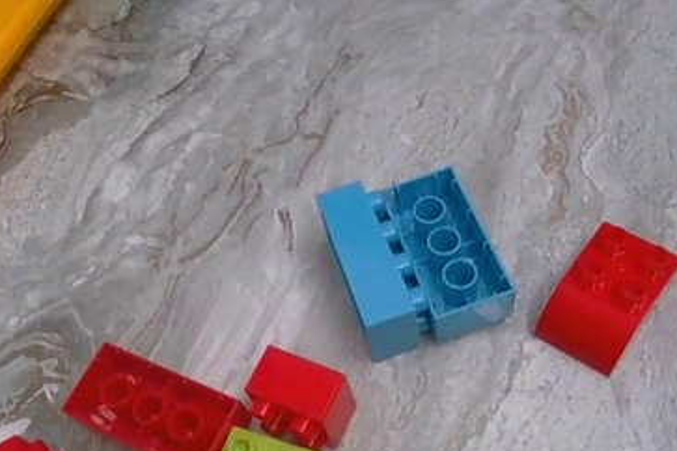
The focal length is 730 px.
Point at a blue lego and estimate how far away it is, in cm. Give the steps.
Pixel: (420, 263)
Edge pixels: (394, 186), (448, 339)
Apparent size = √((448 − 394)² + (339 − 186)²) = 162 px
Physical size ≈ 6.7 cm
Distance = focal length × physical size ÷ apparent size = 730 × 6.7 ÷ 162 = 30.2 cm
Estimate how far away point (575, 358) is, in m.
0.274
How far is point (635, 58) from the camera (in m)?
0.334
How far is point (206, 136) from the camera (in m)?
0.358
